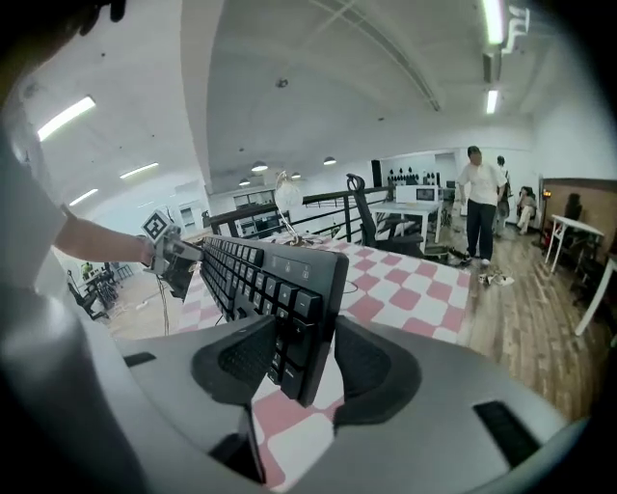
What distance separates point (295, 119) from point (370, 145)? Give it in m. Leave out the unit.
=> 3.31
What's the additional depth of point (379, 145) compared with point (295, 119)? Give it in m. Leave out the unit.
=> 1.34
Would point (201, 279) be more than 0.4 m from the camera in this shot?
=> yes
